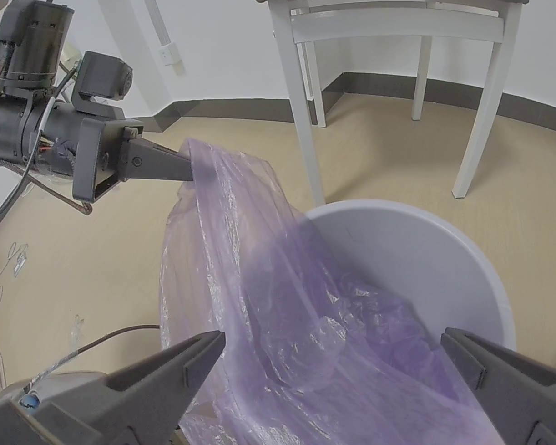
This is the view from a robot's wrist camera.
Prompt: Say the depth of point <447, 21>.
Response: about 19.9 cm

Prompt: Report the point-to-point distance between point <384, 70> and point <329, 163>.
Response: about 49.7 cm

Prompt: Point <531, 201> is how far from the camera?
Response: about 36.4 cm

Prompt: What's the depth to point <384, 70>?
Response: about 73.4 cm

Prompt: Distance from point <537, 158> to point <444, 69>?
Response: about 44.5 cm

